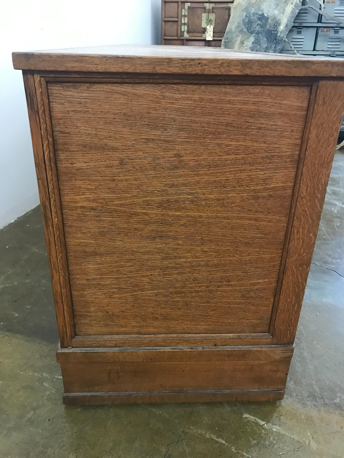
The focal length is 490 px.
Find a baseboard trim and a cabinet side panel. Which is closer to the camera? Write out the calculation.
Baseboard trim: pixel (172, 397), depth: about 131.6 cm
Cabinet side panel: pixel (46, 202), depth: about 110.2 cm
Compare the depths: 110.2 < 131.6
Answer: cabinet side panel
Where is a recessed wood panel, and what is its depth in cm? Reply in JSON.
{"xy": [175, 201], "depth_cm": 111.9}
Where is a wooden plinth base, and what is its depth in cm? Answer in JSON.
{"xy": [174, 374], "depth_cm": 128.9}
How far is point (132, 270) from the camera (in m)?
1.181
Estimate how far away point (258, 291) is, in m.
1.220
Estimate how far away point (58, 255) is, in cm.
114.9
